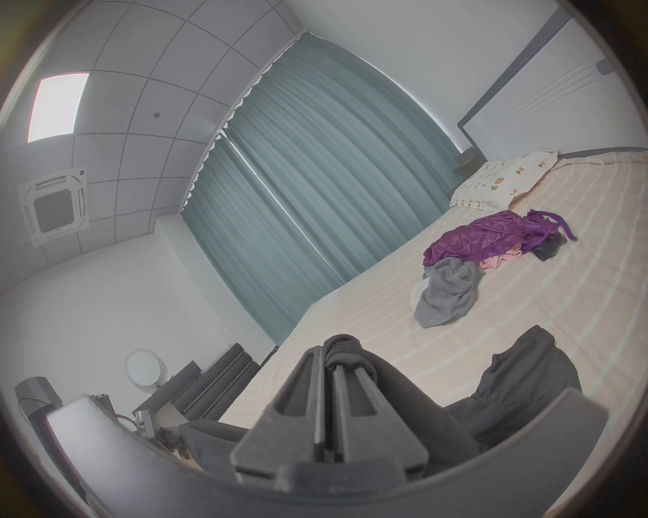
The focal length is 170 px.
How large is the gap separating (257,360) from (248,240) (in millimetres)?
1736

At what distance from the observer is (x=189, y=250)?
235.8 cm

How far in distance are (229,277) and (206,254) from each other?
60.0cm

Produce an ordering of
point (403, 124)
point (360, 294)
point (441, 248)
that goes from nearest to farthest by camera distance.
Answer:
1. point (441, 248)
2. point (360, 294)
3. point (403, 124)

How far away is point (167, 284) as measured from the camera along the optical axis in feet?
6.849

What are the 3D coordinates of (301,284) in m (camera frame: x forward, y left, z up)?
(2.068, 0.267, -0.299)

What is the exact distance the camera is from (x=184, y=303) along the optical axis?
2.139 metres

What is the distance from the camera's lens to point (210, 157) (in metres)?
1.980

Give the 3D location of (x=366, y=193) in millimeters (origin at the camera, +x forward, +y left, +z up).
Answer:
(1535, -393, 611)

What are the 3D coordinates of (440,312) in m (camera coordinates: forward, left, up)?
(0.382, -0.298, -0.136)

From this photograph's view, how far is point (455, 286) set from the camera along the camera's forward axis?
0.375m

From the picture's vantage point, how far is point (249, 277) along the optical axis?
233.5cm

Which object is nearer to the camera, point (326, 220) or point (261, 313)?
point (326, 220)

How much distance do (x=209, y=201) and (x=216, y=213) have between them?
0.242 m

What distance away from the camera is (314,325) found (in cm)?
111.3

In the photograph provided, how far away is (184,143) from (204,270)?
183.3 cm

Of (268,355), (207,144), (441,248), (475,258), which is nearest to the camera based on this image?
(475,258)

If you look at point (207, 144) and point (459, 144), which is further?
point (207, 144)

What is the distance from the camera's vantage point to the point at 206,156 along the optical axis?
1989mm

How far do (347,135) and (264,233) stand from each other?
1.408 metres

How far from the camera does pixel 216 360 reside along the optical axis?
202.5cm

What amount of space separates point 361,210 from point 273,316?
1863mm

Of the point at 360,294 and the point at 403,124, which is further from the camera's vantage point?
the point at 403,124
